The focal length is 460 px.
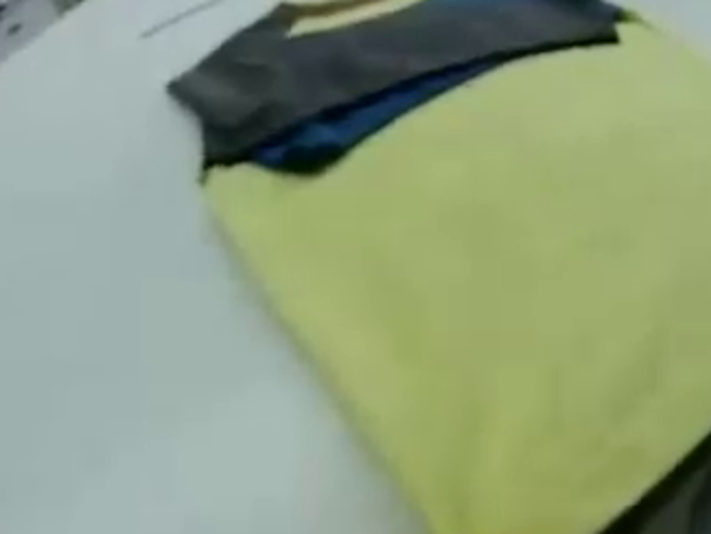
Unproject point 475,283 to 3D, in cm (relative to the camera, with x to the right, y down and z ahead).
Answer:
(4.5, 0.6, 17.2)

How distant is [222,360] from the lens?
0.587ft

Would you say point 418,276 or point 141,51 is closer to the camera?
point 418,276

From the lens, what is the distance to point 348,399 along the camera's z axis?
6.10 inches

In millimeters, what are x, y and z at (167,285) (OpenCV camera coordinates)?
(-90, 5, 210)

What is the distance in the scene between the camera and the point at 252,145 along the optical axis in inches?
9.88

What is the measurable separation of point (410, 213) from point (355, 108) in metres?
0.09

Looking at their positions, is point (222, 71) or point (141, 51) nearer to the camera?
point (222, 71)

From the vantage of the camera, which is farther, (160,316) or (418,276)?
(160,316)

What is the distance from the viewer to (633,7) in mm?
318

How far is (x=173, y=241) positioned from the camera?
0.23m

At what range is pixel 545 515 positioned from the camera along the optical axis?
11.5 centimetres

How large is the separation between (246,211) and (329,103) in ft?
0.28

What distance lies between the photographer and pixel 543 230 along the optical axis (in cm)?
18.2

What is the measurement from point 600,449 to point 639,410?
0.02 meters

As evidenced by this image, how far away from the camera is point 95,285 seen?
224mm

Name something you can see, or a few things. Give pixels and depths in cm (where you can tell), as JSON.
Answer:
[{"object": "yellow garment", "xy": [541, 257], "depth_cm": 17.4}, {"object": "white table", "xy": [38, 388]}]

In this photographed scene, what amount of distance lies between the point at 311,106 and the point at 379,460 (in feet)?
0.66
